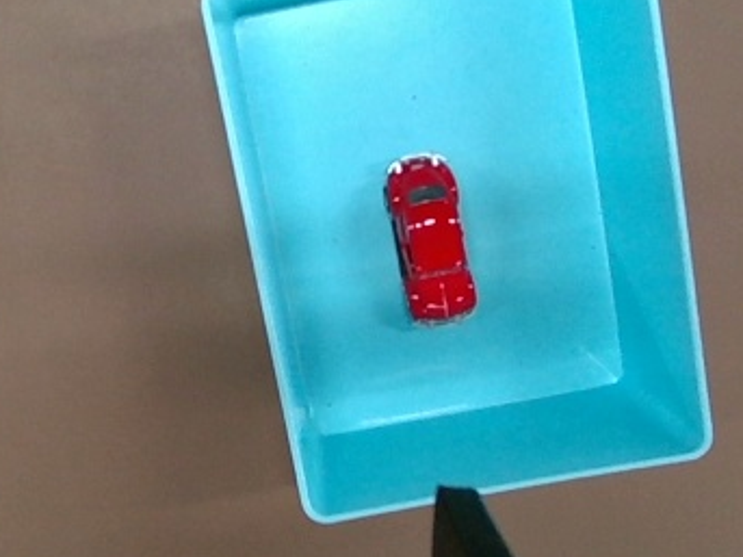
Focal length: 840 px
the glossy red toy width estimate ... 1.7 inches
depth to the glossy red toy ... 21.0 inches
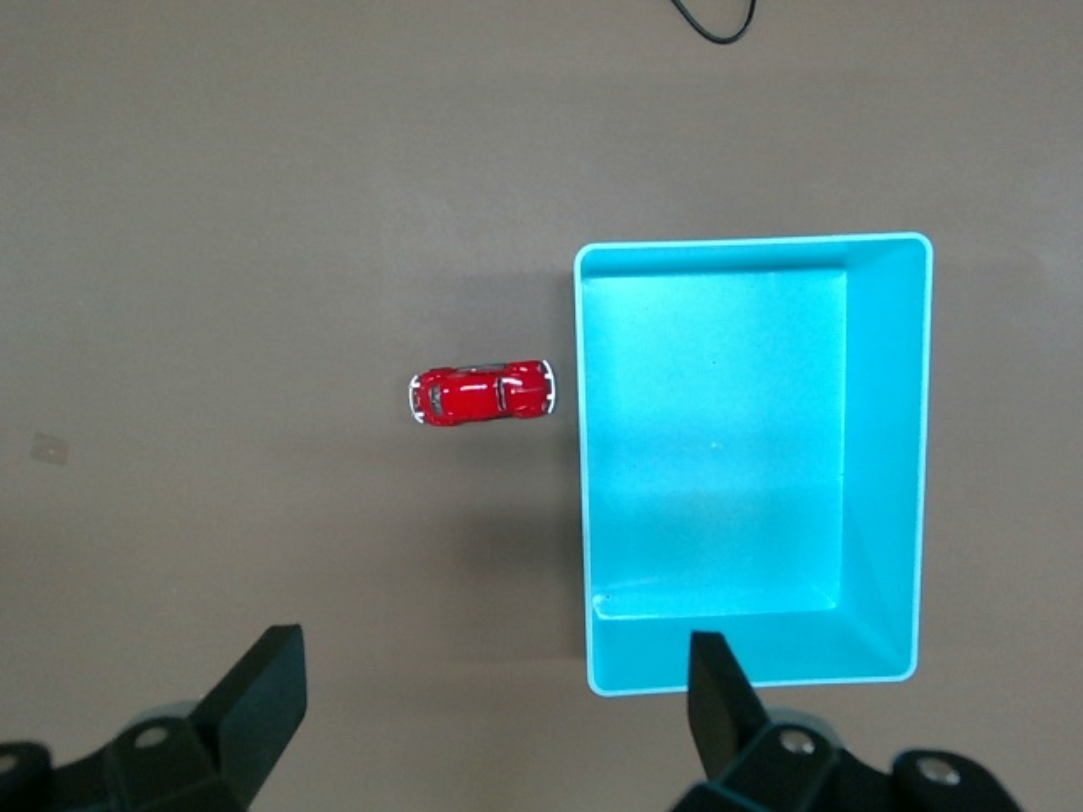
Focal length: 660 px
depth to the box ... 21.3 inches
